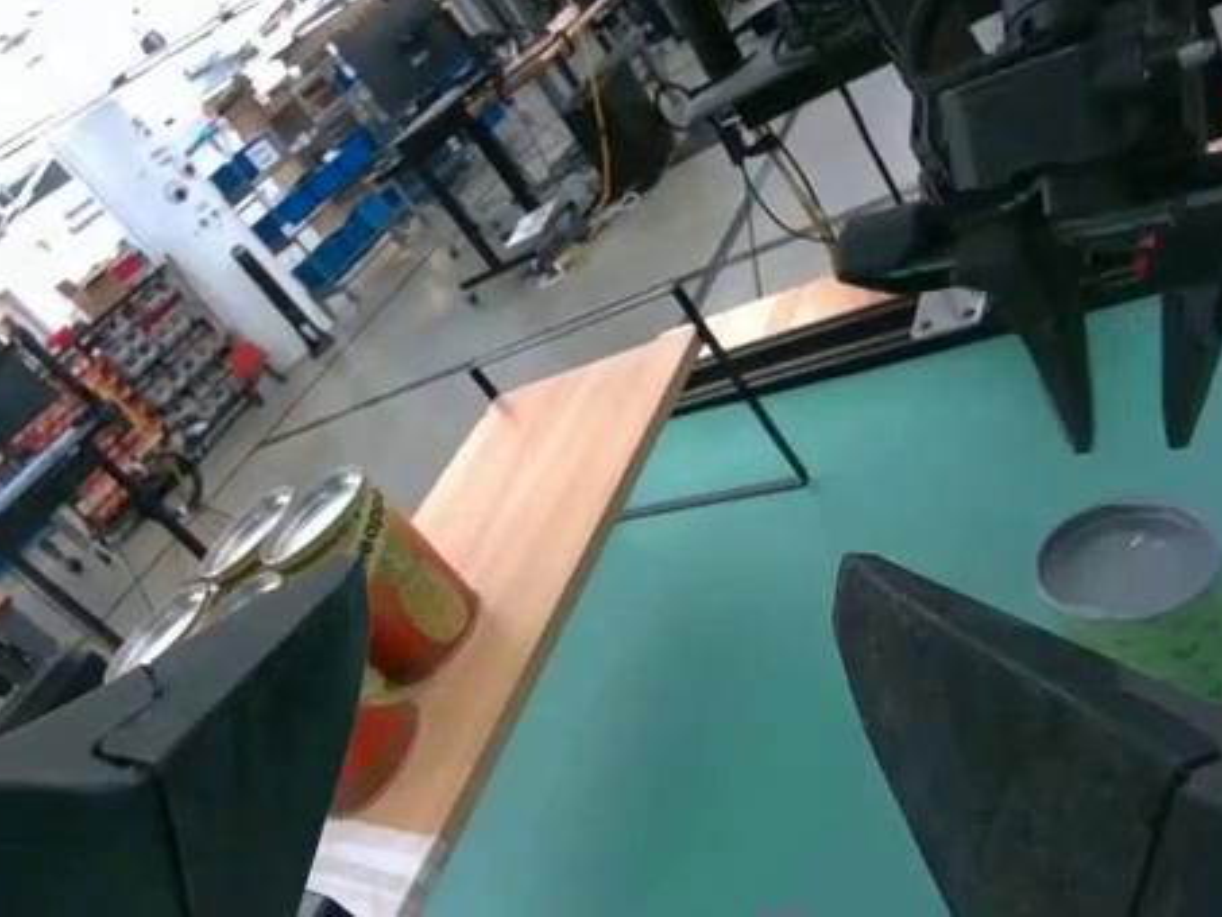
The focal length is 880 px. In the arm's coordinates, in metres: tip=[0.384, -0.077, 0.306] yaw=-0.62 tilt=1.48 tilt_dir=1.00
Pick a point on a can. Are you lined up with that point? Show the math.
Can: at (1128, 581)
Where the gripper would land if it went straight down: below the image
Error right in the image ~ 0.115 m
Error up in the image ~ 0.183 m
Image right, in the arm's axes = (cos(yaw), sin(yaw)) = (cos(-0.62), sin(-0.62)) = (0.814, -0.581)
Image up, in the arm's axes = (-sin(yaw), cos(yaw)) = (0.581, 0.814)
Move = error right * image right + error up * image up = 0.115 * (0.814, -0.581) + 0.183 * (0.581, 0.814) = (0.200, 0.082) m
Target = tip + move = (0.384, -0.077) + (0.200, 0.082) = (0.584, 0.005) m
Distance to move = sqrt(0.200**2 + 0.082**2) = 0.216 m
Lined up (within 0.02 m)? 0.216 >= 0.02, so no
